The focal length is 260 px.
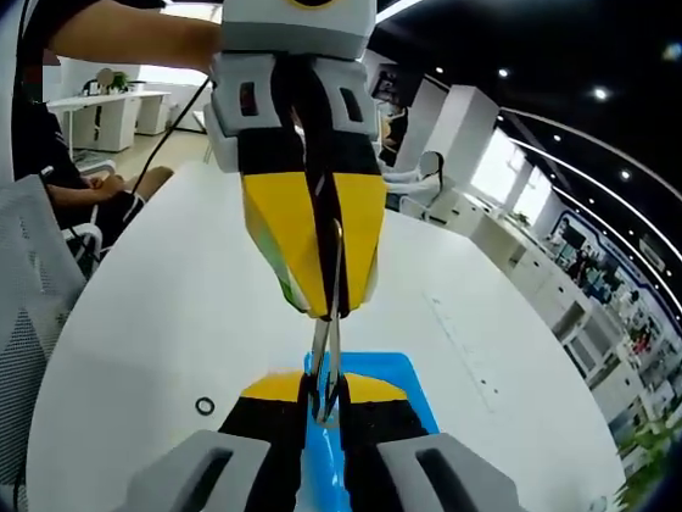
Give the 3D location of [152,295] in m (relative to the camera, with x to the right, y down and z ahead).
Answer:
(-0.228, 0.048, 0.250)

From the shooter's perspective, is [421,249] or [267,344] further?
[421,249]

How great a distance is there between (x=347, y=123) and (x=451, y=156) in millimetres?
4431

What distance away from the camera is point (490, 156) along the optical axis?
166.59 inches

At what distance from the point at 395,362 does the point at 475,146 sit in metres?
4.626

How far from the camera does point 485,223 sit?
2746 millimetres

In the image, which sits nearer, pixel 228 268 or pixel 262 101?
pixel 262 101

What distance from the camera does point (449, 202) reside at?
3876 mm

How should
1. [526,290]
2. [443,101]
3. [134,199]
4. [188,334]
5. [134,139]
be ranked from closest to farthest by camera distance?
[188,334], [134,199], [526,290], [134,139], [443,101]

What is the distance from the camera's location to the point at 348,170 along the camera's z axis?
0.090m

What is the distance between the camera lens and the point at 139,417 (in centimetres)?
13.8

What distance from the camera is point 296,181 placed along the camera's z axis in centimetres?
8.0

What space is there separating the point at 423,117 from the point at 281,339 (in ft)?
16.113

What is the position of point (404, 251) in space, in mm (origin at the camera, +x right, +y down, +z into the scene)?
(167, -11, 659)

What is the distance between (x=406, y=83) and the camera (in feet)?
5.093

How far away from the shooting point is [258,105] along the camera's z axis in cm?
8.6

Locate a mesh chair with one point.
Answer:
(9, 313)

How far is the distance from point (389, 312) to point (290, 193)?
370 mm
